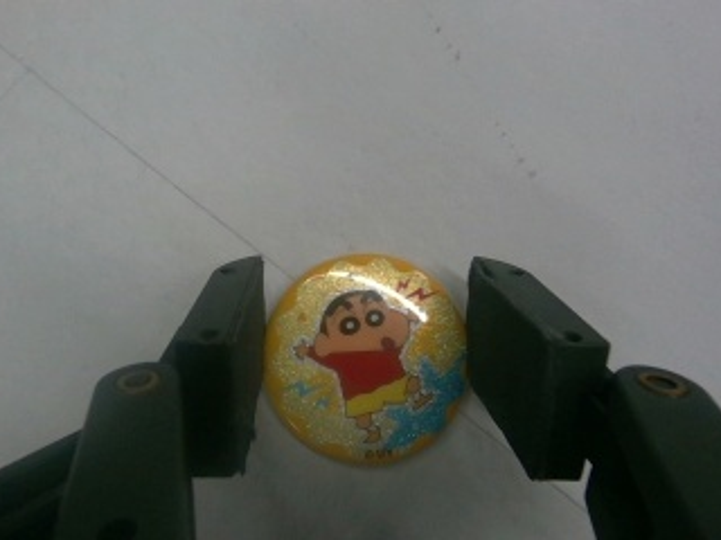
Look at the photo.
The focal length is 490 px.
- Compare the depth of the spot at <257, 241> and the spot at <372, 415>. Which is farther?
- The spot at <257, 241>
- What distance separates the spot at <296, 223> from the camera?
- 11.5 cm
- What depth would a depth sensor at the camera report for the spot at <43, 478>?
- 5.9 cm
- What's the depth to the spot at <598, 205>?
- 12.3 cm
- how far away is the spot at <422, 304> from the camera in this shot
- 9.1 cm
- how far the spot at <257, 241> from the spot at <43, 478>
- 6.6 cm
- Give the 3D distance separating the spot at <598, 205> and the spot at <422, 304>.
- 6.0 cm
